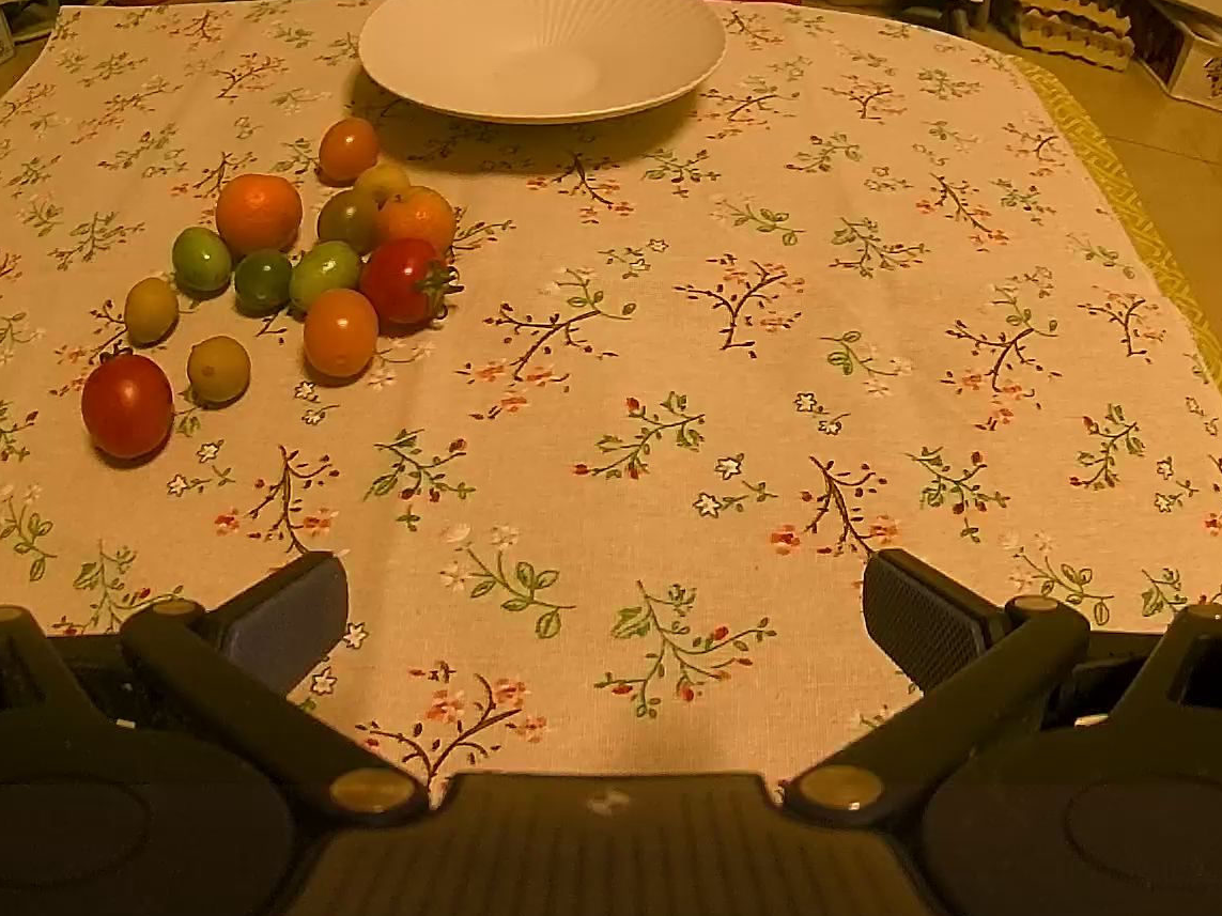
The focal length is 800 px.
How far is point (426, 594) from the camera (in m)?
0.246
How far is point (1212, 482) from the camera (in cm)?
27.4
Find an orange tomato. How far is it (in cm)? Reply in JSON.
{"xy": [412, 214], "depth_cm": 33.2}
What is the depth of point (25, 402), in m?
0.287
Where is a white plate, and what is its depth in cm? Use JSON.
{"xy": [525, 40], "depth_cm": 46.6}
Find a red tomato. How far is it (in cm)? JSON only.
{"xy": [127, 392], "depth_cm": 26.3}
